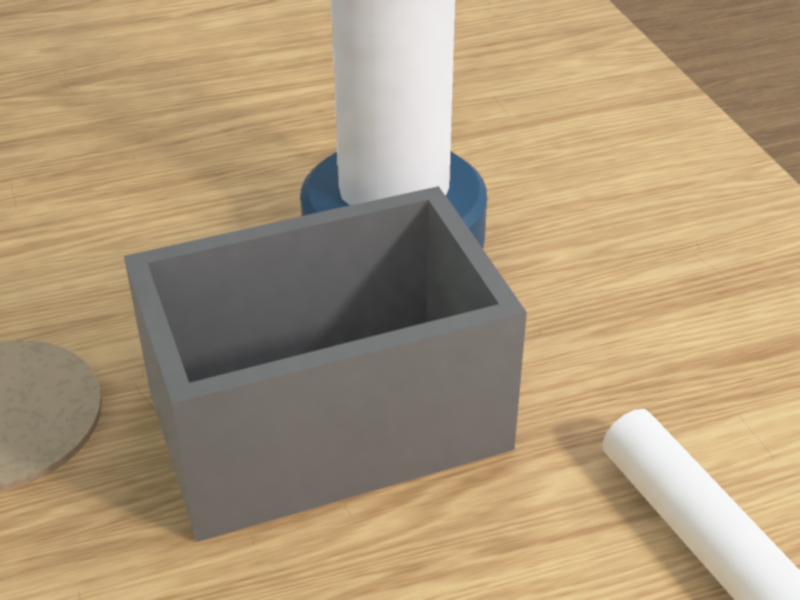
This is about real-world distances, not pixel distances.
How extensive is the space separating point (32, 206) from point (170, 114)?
11.1cm

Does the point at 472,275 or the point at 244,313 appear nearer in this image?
the point at 472,275

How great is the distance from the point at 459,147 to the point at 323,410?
0.903ft

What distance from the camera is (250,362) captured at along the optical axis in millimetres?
538

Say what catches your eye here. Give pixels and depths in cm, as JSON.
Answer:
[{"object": "bin", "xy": [335, 394], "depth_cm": 45.0}]

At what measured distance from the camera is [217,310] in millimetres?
512

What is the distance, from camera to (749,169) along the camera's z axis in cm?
67.1

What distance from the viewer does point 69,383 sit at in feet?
1.760

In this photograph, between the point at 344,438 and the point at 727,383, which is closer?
the point at 344,438

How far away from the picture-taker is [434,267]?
0.531 m

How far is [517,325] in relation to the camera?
46.3 centimetres

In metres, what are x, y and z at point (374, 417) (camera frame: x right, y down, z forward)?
(-0.010, 0.046, 0.466)

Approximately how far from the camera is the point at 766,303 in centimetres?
58.4

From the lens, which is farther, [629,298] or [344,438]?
[629,298]

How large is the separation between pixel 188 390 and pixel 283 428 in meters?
0.043

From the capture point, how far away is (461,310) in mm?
509

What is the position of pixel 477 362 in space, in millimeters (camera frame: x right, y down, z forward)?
(30, 24, 468)

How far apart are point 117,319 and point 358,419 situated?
0.168 metres
